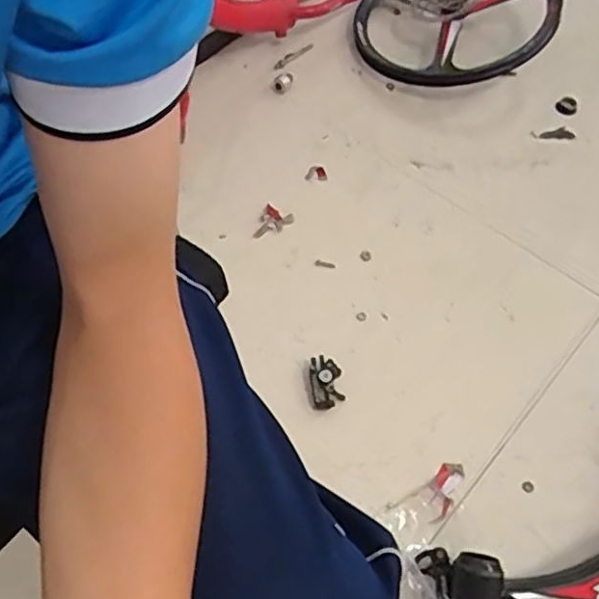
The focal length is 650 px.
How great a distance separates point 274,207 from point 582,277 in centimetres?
55.4

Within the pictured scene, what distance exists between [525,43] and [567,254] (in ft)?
1.482

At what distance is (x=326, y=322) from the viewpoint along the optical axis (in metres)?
1.055

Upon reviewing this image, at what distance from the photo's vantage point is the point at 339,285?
42.64 inches

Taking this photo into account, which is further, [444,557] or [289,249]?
[289,249]

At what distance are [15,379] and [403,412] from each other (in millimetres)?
706

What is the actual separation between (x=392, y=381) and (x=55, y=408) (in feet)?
2.448

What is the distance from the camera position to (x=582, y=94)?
1307mm

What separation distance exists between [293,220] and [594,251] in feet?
1.786

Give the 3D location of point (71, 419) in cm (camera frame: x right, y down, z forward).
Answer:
(-10.6, 5.6, 29.7)

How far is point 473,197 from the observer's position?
124.5 cm

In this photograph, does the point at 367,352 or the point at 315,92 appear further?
the point at 315,92

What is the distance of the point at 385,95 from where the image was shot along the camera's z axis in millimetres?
1334

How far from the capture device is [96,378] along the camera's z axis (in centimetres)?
29.8

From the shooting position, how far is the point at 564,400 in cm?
105.1

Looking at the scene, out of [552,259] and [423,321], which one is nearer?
[423,321]

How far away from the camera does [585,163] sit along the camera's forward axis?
49.29 inches

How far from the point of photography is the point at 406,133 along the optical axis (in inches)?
50.51

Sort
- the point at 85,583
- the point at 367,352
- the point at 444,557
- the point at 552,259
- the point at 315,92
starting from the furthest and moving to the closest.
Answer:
the point at 315,92, the point at 552,259, the point at 367,352, the point at 444,557, the point at 85,583

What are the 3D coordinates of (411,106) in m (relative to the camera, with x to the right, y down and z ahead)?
(0.225, -0.388, 1.331)

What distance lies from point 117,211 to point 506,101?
1.219 m

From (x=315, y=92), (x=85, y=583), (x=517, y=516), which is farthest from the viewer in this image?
(x=315, y=92)

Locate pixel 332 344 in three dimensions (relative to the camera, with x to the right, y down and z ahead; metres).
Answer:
(0.052, 0.073, 1.041)
